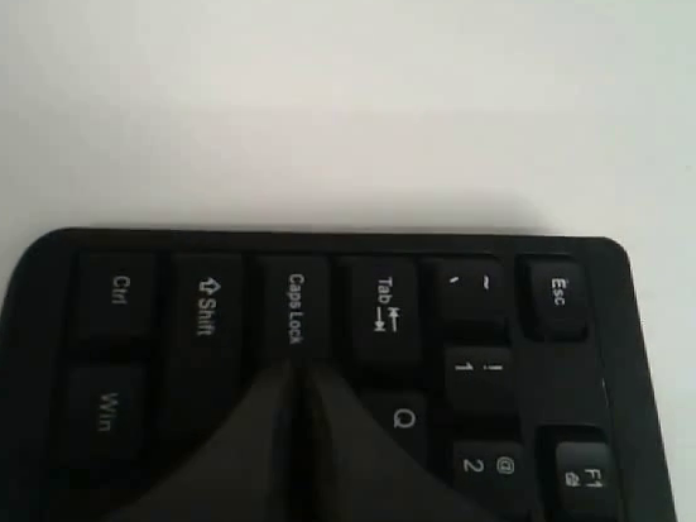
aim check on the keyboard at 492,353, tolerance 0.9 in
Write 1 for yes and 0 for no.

0

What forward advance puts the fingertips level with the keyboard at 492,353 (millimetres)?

12 mm from the fingertips.

